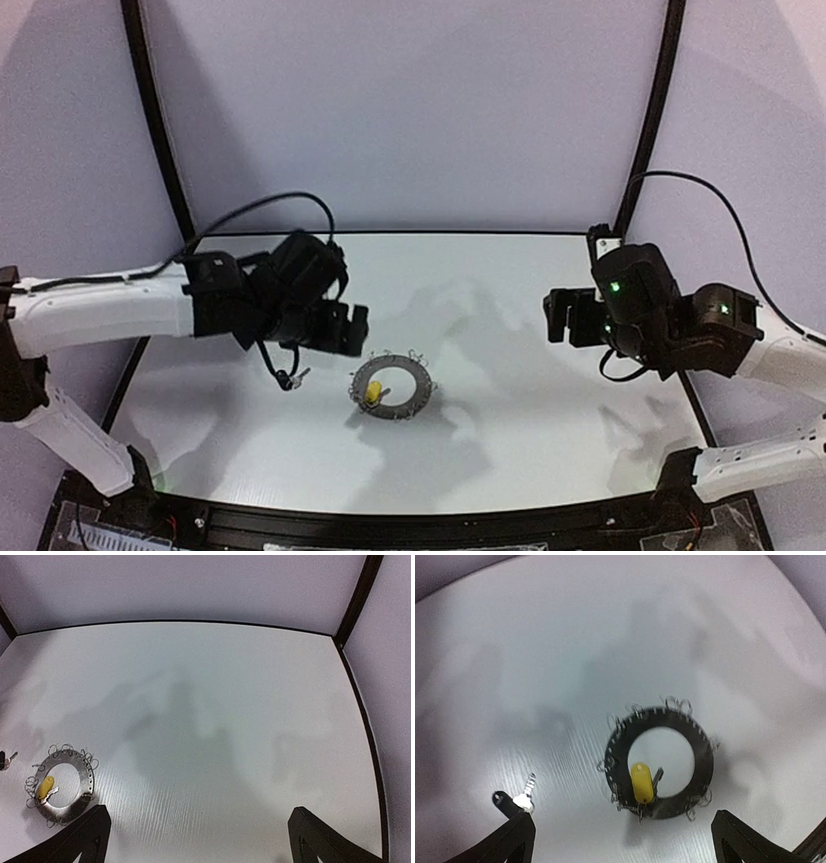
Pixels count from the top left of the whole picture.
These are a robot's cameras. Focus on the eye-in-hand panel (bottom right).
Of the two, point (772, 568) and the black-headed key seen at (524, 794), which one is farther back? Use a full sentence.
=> Between point (772, 568) and the black-headed key seen at (524, 794), the object deeper in the scene is point (772, 568).
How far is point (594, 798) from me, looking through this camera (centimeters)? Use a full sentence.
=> Relative to the camera, point (594, 798) sits at a depth of 25.0 centimeters.
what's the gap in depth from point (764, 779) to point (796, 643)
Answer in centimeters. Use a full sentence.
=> The offset in depth of point (796, 643) relative to point (764, 779) is 8.8 centimeters.
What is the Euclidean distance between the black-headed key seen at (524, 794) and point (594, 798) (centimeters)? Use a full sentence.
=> The distance of the black-headed key seen at (524, 794) from point (594, 798) is about 8.9 centimeters.
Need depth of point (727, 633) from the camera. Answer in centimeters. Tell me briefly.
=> Point (727, 633) appears at a camera distance of 33.9 centimeters.
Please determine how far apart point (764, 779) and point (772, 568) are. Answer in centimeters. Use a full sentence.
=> The vector from point (764, 779) to point (772, 568) has a length of 60.6 centimeters.
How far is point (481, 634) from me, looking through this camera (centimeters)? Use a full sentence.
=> The estimated depth of point (481, 634) from the camera is 31.1 centimeters.
